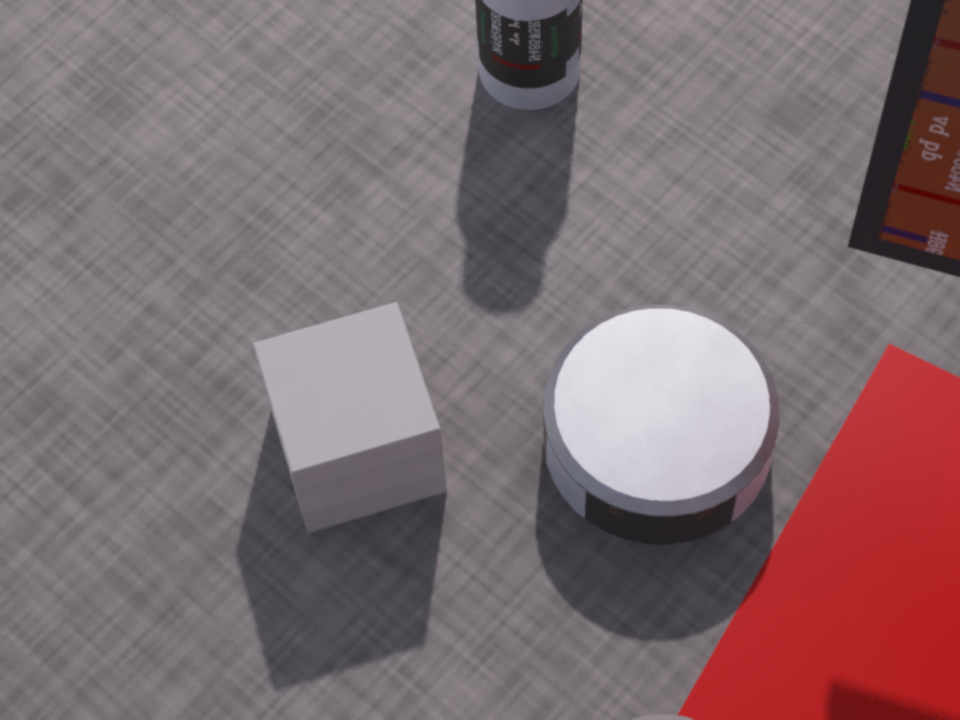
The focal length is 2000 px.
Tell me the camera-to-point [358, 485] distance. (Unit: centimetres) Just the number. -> 71.3
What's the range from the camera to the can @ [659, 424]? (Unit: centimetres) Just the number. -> 71.3
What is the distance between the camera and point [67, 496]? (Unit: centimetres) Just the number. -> 74.6
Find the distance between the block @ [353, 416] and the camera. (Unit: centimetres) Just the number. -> 69.7
